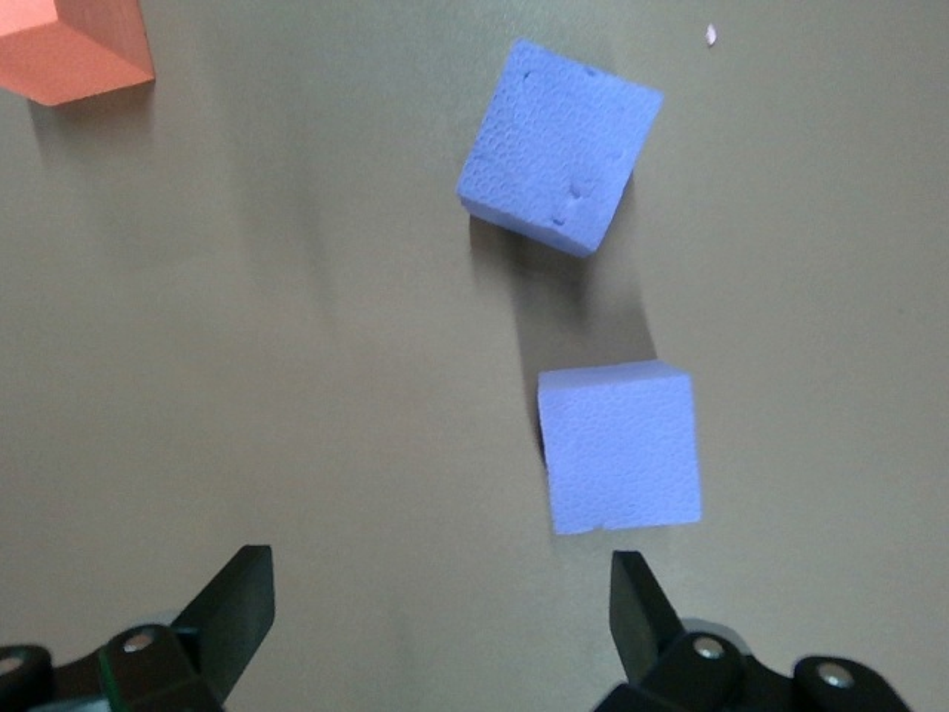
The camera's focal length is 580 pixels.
Relative to the gripper, the outer blue block at (617, 423) is on the right.
the on-screen vertical direction for getting the outer blue block at (617, 423) to the red block at (67, 51) is up
In this photo, the way the outer blue block at (617, 423) must go, left or right, to reach the red block at (67, 51) is left.
